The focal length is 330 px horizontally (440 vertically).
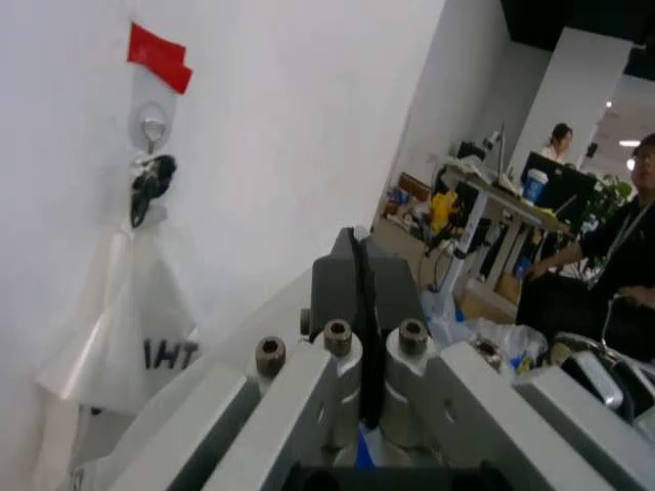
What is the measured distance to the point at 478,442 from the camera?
0.217 feet

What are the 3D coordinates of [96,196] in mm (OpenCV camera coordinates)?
(-195, -32, 275)

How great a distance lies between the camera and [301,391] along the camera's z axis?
0.070 meters

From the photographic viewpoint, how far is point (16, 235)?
0.779ft

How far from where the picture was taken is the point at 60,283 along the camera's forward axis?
27.4 cm

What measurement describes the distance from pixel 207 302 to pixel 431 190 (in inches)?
178.10

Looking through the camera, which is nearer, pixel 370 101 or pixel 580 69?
pixel 370 101

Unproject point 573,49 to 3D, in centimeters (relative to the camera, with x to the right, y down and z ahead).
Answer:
(337.2, -203.5, 448.1)

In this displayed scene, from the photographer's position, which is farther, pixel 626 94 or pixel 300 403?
pixel 626 94

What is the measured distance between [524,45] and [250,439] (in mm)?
6082

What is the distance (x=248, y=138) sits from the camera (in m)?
0.398

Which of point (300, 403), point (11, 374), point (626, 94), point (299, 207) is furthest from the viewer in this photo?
point (626, 94)

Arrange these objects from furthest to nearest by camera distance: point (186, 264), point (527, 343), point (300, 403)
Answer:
point (527, 343)
point (186, 264)
point (300, 403)

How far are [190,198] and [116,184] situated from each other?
8.6cm

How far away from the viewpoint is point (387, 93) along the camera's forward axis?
0.616 metres

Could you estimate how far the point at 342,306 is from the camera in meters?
0.101

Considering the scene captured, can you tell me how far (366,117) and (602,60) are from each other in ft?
17.732

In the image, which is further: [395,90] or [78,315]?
[395,90]

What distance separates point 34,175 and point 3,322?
3.55 inches

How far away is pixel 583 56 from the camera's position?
4414 millimetres

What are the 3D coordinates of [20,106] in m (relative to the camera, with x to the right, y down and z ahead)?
(-0.205, -0.071, 0.218)

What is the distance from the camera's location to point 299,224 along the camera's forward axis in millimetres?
542

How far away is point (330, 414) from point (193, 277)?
36.7 cm
